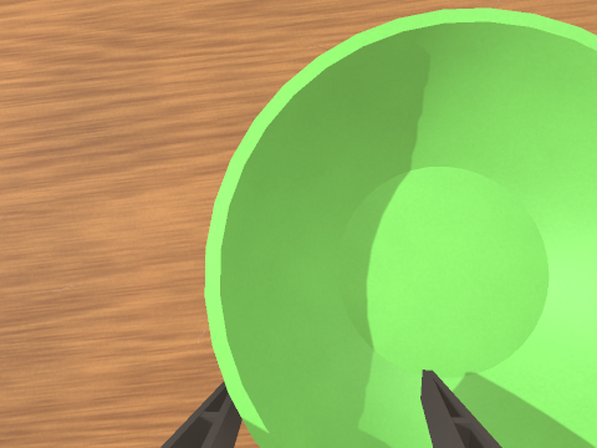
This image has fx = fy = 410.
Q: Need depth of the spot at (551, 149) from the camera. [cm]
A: 9.7
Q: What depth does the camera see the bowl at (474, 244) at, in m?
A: 0.106
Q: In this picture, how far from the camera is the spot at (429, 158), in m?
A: 0.108
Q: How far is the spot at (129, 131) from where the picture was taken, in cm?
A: 12.4
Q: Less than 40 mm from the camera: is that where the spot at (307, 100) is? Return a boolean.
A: False
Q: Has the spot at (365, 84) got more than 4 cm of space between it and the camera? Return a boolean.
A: True
